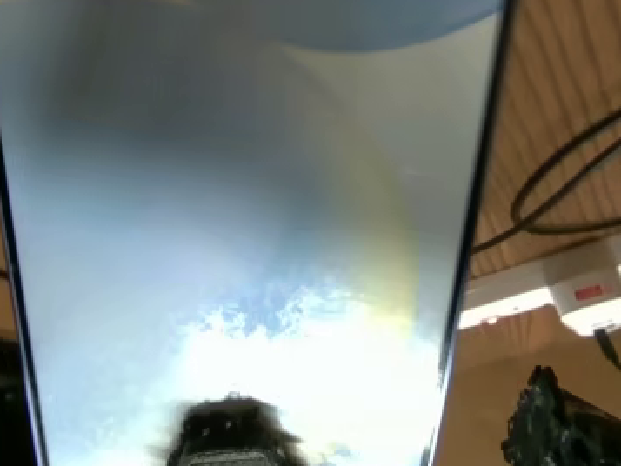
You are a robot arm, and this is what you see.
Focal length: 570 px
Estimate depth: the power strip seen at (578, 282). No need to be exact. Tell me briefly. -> Roughly 16 inches from the viewpoint.
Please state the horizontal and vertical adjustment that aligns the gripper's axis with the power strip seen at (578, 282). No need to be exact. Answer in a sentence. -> You'd move 9 inches right and 6 inches down.
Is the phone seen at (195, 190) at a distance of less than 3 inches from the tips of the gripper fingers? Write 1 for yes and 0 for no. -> 1
